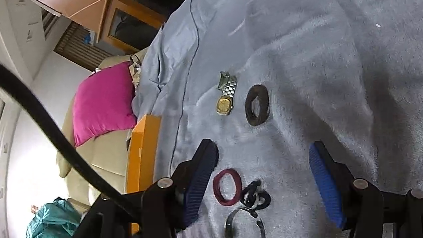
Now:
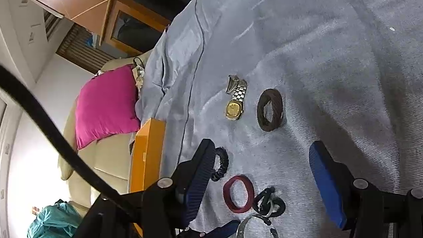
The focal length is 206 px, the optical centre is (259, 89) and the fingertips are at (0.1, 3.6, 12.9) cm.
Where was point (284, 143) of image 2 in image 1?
[270, 137]
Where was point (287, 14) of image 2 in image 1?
[278, 11]
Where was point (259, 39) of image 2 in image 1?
[250, 36]
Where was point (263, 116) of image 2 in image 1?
[251, 111]
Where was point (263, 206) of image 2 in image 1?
[249, 199]
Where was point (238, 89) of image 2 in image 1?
[228, 85]
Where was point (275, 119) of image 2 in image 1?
[262, 114]
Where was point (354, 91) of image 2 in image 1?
[337, 86]
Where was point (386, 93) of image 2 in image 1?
[369, 88]
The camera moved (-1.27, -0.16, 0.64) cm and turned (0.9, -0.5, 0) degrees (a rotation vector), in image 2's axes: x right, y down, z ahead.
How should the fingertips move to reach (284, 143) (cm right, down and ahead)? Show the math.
Same point in image 1: (270, 137)
Lens distortion: small
Corrected for the turn = (270, 137) rotated by (-0.9, 0.5, 0) degrees = (272, 140)
Disparity in x = 272 − 284 = -12 px
Pixels from centre = 272 − 259 = 13 px
Depth = (focal length × move right − pixels from centre × move ahead) ÷ disparity = (206 × (-1.27) − 13 × 0.64) ÷ (-12) = (-261.62 − 8.32) ÷ (-12) = -269.94 ÷ (-12) = 22.5 cm
Right of the camera = (x − centre x) × depth ÷ focal length = (284 − 259) × 22.5 ÷ 206 = 2.7 cm
Down from the camera = (y − centre y) × depth ÷ focal length = (143 − 89) × 22.5 ÷ 206 = 5.9 cm
Offset = (right, down, depth) − fingertips = (2.7, 5.9, 22.5) − (0.1, 3.6, 12.9) = (2.6, 2.3, 9.6) cm
Would the fingertips close on that exact spot? no
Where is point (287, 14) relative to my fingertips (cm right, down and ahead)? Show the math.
Same point in image 1: (278, 11)
Lens distortion: small
Corrected for the turn = (278, 11) rotated by (-0.9, 0.5, 0) degrees = (280, 15)
Disparity in x = 280 − 287 = -7 px, too small to triangulate
Estimated depth ≈ 30.6 cm
Right of the camera ≈ 4.4 cm
Down from the camera ≈ -11.7 cm
Offset = (right, down, depth) − fingertips = (4.4, -11.7, 30.6) − (0.1, 3.6, 12.9) = (4.3, -15.3, 17.7) cm
Would the fingertips close on that exact spot? no
